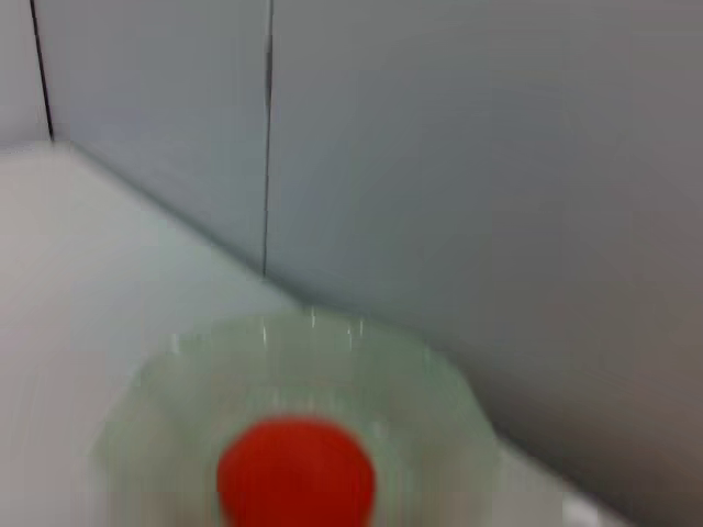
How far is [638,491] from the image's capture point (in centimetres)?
45.3

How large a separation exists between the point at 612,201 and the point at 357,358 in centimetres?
19.6

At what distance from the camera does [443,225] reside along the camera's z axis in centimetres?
46.1

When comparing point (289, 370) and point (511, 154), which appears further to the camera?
point (289, 370)

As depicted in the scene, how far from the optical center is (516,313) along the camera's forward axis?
17.91 inches

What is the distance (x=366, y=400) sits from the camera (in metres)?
0.457

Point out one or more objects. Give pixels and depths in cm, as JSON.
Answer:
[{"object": "fruit plate", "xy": [439, 384], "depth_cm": 42.8}, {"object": "orange", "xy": [294, 475], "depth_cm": 34.7}]

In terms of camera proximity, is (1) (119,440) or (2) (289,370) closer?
(1) (119,440)

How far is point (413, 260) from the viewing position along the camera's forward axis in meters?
0.493

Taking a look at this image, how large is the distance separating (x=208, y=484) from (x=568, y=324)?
0.245 m

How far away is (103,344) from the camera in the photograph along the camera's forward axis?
0.502m

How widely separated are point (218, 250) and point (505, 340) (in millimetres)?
296

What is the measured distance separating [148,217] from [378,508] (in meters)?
0.411

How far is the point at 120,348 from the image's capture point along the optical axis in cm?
50.0

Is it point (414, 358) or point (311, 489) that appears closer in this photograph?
point (311, 489)

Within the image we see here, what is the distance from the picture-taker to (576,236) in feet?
1.318

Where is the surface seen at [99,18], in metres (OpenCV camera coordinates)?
(-0.252, -0.240, 0.654)

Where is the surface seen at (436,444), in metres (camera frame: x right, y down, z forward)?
(0.047, 0.110, 0.408)
